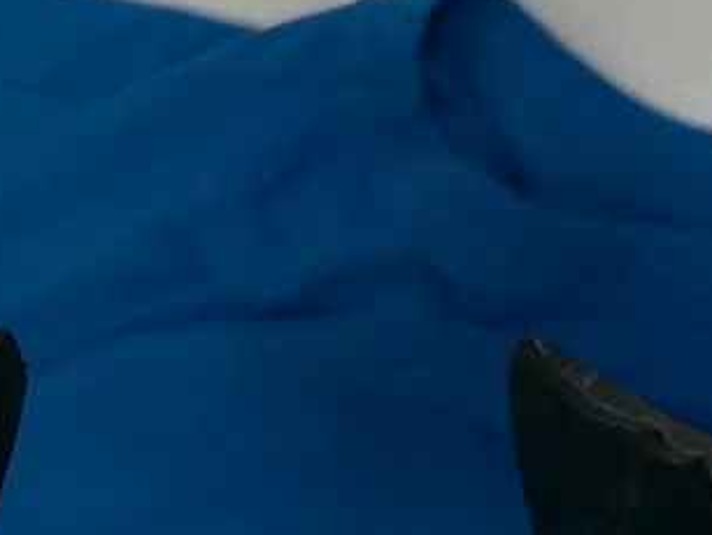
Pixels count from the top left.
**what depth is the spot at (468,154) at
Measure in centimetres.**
25.4

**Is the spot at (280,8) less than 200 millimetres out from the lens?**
nope

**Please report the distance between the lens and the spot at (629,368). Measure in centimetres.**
24.4

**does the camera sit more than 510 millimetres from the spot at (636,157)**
nope

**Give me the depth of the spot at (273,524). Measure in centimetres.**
27.4

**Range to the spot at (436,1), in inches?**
10.0

